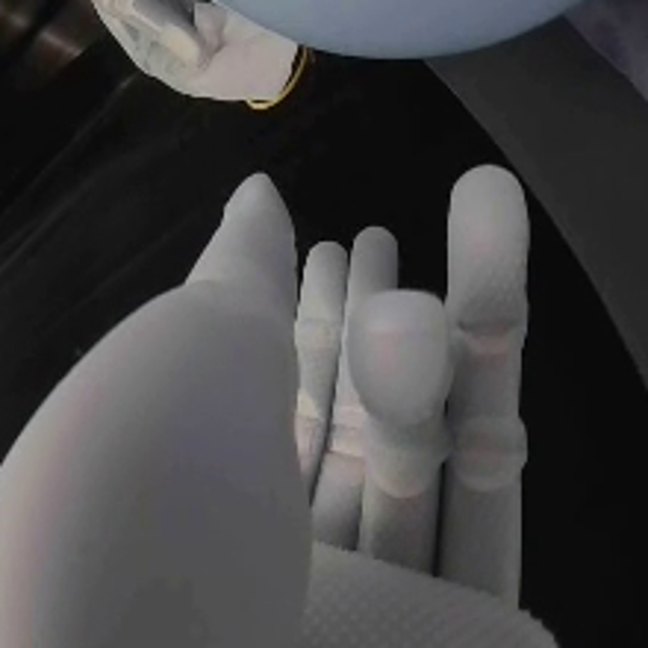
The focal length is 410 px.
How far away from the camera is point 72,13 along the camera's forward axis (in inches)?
35.32

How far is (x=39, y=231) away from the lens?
40.81 inches

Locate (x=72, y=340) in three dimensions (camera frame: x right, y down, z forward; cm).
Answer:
(-58.3, 2.8, 80.8)

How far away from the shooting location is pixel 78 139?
3.680 ft

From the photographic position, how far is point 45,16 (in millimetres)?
856

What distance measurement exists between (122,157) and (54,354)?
48.0 centimetres

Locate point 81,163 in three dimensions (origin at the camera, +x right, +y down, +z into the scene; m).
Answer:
(-0.745, -0.424, 1.069)

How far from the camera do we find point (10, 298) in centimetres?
98.4

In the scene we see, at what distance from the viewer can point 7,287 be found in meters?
1.01

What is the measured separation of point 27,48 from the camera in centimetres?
88.6

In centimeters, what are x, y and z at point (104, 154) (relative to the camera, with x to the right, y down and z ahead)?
(-62.8, -41.6, 102.4)

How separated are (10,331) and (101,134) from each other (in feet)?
1.90

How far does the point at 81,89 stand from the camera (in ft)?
3.45

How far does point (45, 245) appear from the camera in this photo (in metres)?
0.99

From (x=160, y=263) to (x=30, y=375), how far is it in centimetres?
45.4
